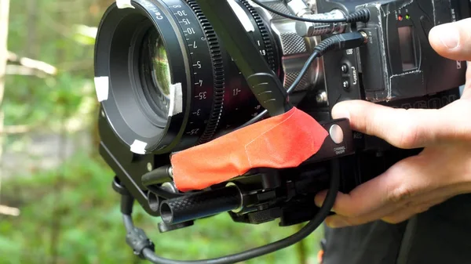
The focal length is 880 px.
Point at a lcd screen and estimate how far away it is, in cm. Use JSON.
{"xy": [407, 48], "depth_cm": 76.4}
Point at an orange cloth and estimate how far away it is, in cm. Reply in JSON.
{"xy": [249, 150], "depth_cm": 68.4}
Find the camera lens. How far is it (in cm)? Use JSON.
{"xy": [156, 75], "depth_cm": 87.4}
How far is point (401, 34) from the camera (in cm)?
75.9
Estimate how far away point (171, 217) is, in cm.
77.6
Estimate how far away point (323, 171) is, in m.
0.808
